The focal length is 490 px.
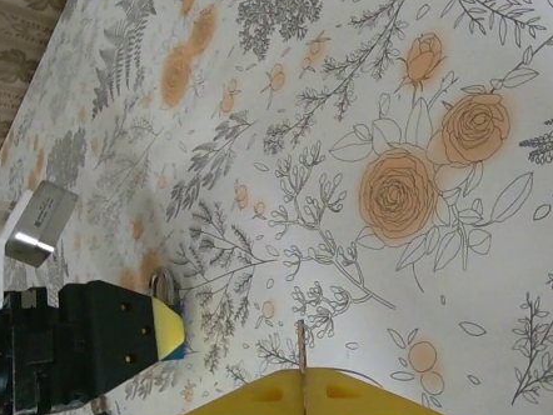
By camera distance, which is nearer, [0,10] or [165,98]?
[165,98]

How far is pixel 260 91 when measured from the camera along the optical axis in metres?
0.280

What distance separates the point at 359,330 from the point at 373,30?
13.4cm

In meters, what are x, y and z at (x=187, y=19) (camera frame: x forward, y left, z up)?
(0.356, 0.065, 0.137)

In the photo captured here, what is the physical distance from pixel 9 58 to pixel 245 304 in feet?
1.896

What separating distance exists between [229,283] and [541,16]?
0.203m

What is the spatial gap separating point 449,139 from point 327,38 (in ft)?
0.299

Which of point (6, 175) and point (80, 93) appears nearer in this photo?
point (80, 93)

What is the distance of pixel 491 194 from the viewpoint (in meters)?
0.170

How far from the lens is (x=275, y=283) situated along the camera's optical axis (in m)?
0.254

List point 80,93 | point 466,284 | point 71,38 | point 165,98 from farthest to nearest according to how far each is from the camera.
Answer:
point 71,38 → point 80,93 → point 165,98 → point 466,284

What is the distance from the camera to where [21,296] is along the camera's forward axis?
0.831 ft

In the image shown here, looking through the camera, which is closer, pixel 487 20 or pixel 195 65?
pixel 487 20

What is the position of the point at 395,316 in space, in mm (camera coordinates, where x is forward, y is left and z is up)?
(196, -49, -44)

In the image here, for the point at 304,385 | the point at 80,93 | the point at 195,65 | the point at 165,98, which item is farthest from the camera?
the point at 80,93

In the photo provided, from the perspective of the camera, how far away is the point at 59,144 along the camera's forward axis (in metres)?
0.561

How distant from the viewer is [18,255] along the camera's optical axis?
0.287 metres

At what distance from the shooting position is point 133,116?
16.15 inches

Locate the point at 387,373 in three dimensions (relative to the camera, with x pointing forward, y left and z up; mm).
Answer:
(197, -45, -68)

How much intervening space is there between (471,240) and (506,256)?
0.014 m

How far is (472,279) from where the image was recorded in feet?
0.567

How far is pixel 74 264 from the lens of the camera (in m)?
0.486

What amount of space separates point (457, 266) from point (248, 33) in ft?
0.628
